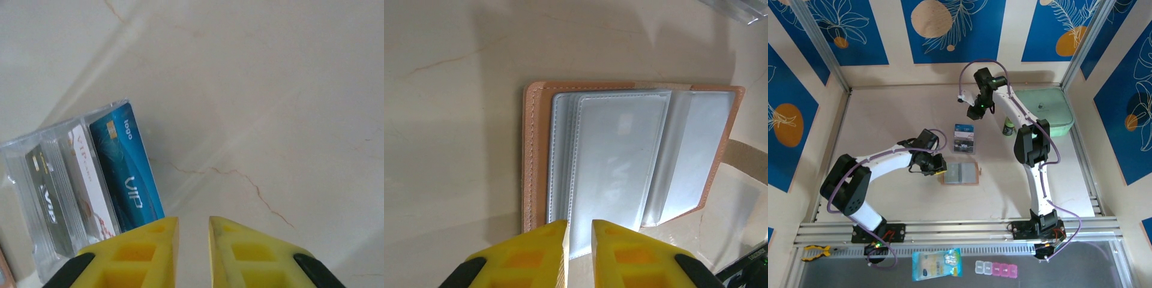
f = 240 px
Operator: Distance of the card holder seen at (624, 162) from the lens (millimetres)? Leave out the unit.
Robot: 128
Operator: I need the depth offset of the point at (749, 161) relative to the point at (429, 225), please. (in millimetres) Leave out the unit.
Robot: 73
Operator: What distance separates the point at (581, 190) from the camera (millimetres)? Leave out the unit.
Robot: 120
Operator: Estimate depth: the point at (561, 135). (in millimetres) Leave out the unit.
Robot: 105
Operator: What is the depth value of the point at (489, 131) (millimetres)? Leave out the unit.
Robot: 98
